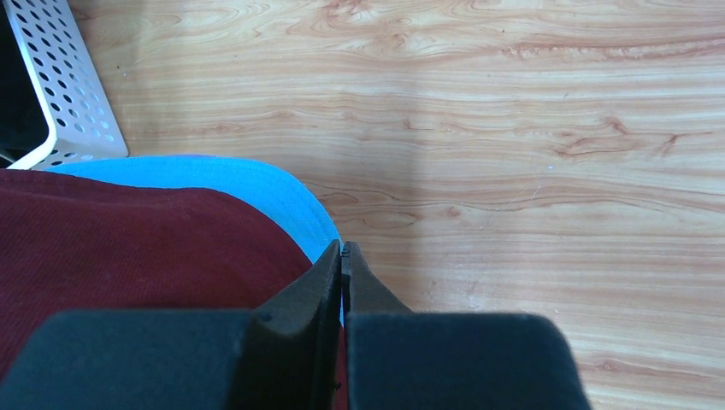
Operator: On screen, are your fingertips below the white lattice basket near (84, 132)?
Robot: Yes.
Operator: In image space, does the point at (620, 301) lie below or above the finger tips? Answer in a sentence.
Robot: The point at (620, 301) appears below the finger tips in the picture.
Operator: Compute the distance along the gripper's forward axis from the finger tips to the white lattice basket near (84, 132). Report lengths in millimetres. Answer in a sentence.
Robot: Only counting the approach direction, the white lattice basket near (84, 132) is forward of the fingertip plane by 163mm.
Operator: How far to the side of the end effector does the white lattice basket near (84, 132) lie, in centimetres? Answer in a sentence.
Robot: Centering the tool tip on the white lattice basket near (84, 132) calls for a sideways translation of 22.8cm left.
